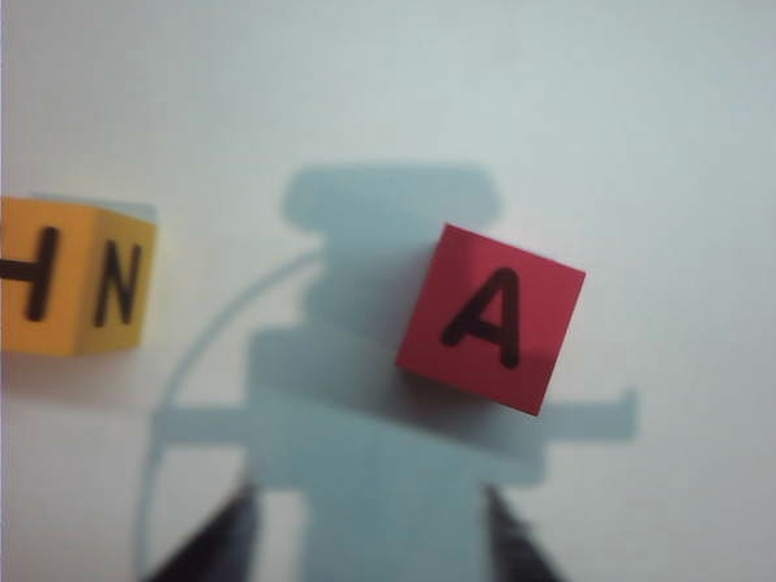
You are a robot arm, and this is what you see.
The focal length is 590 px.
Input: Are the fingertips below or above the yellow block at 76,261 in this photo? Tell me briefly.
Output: In the photo, the fingertips are below the yellow block at 76,261.
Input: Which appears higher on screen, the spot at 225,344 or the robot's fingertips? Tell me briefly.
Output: The spot at 225,344 is higher in the picture.
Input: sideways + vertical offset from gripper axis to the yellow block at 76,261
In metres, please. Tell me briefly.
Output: Go 0.109 m to the left and 0.020 m down.
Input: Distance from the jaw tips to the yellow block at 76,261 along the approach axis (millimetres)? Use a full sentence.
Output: Along the tool axis, the yellow block at 76,261 sits beyond the tool tip by 105 mm.
